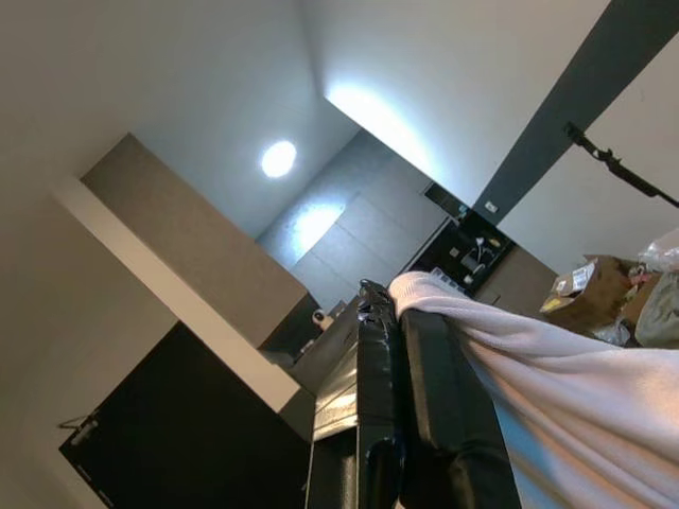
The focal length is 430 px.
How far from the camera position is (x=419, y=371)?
73 mm

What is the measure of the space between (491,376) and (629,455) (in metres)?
0.030

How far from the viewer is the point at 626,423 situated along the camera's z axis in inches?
3.10

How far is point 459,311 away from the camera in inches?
4.01

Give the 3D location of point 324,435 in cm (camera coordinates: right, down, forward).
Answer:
(-0.3, 3.1, 7.3)

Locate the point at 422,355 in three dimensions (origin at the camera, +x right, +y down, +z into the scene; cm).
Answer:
(1.4, 1.8, 7.6)

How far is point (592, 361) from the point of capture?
0.284 feet

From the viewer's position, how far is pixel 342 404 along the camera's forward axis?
2.79 inches

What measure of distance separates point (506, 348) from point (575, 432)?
2.1cm

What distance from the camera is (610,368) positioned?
8.5 centimetres

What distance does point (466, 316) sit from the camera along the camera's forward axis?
102 mm

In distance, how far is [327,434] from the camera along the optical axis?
0.235ft

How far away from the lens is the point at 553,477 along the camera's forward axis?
0.281 feet

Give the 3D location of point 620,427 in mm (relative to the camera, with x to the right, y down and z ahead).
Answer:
(51, 32, 79)
